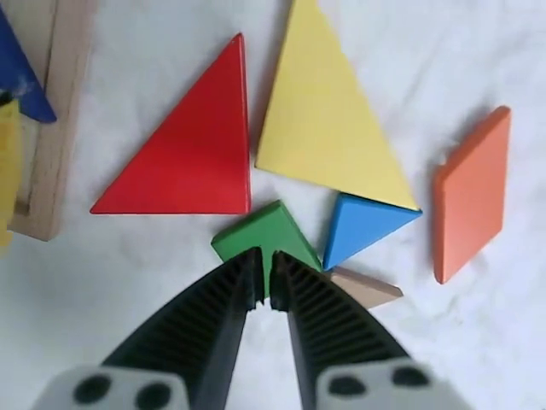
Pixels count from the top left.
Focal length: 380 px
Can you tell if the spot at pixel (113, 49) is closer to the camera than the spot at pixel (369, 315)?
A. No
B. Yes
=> A
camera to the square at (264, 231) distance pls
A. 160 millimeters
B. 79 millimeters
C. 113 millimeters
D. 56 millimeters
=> A
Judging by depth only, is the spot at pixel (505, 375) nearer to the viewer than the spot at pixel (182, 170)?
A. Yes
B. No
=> B
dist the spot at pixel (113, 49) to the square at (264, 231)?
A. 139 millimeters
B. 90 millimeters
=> B
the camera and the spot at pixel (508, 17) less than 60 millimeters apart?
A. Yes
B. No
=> B
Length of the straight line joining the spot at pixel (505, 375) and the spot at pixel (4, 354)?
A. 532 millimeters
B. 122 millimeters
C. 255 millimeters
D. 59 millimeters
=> C
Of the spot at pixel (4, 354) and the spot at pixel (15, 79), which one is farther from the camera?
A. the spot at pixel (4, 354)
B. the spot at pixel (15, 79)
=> A
